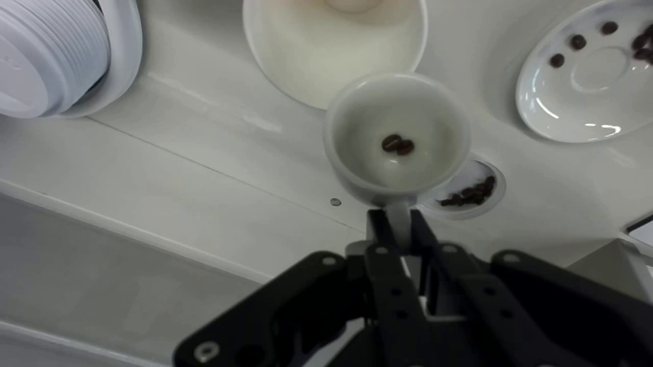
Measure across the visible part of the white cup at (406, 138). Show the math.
True span ≈ 6.3 cm
Opposite edges: (349, 192), (453, 95)
Apparent span = √((453 - 349)² + (192 - 95)²) = 142 px
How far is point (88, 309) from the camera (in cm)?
33.5
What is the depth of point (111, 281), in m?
0.366
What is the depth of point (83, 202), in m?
0.481
